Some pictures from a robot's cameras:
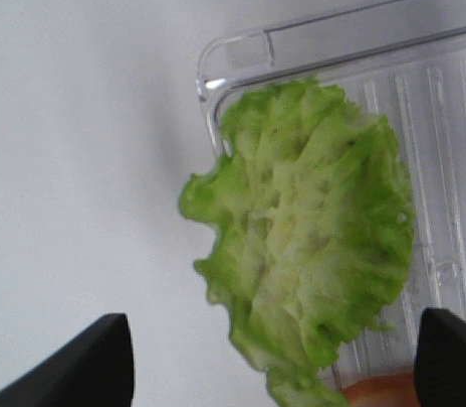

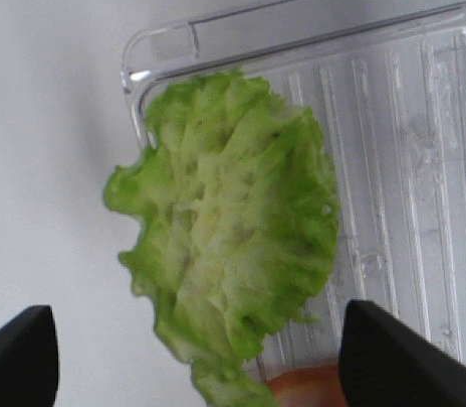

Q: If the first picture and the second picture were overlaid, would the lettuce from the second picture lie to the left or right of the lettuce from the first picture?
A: left
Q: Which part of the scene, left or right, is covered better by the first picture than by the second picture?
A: left
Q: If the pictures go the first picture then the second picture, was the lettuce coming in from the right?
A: yes
